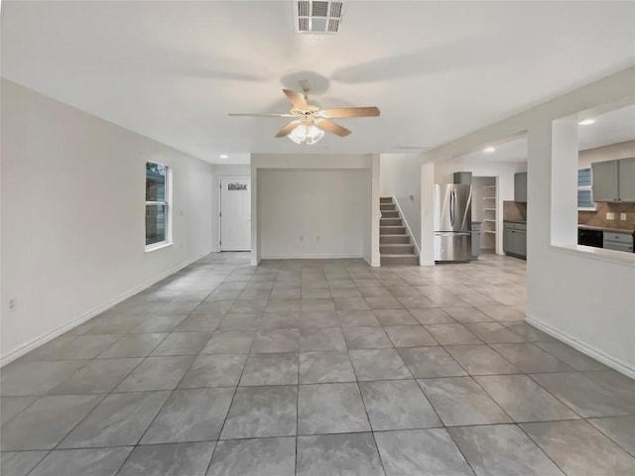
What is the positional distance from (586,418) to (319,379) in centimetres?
168

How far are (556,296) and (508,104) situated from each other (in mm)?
2025

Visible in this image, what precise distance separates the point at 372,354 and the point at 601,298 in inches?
78.1

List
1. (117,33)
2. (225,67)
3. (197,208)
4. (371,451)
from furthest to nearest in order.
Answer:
(197,208) > (225,67) > (117,33) > (371,451)

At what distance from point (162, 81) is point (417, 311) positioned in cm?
361

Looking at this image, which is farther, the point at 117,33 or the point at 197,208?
the point at 197,208

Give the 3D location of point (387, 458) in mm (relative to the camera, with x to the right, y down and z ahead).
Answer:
(360, 1136, 1598)

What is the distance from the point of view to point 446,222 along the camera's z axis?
700 centimetres

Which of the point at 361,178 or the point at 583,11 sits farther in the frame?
the point at 361,178

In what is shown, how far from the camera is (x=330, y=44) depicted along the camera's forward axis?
207cm

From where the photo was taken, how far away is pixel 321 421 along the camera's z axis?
1874 millimetres

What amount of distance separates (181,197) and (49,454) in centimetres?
541

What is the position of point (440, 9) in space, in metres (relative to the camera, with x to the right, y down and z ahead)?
(0.68, -1.27, 1.72)

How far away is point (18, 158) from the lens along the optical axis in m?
2.67

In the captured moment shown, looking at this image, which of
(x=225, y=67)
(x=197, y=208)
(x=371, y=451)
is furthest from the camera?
(x=197, y=208)

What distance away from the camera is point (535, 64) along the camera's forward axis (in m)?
2.37

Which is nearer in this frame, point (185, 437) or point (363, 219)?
point (185, 437)

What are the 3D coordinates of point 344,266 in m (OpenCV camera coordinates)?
(0.59, 0.61, 6.73)

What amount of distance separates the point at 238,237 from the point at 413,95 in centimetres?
664

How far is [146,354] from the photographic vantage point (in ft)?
9.04

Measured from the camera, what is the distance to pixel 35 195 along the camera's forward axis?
112 inches

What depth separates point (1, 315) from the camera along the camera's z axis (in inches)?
100

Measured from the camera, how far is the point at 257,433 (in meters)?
1.78
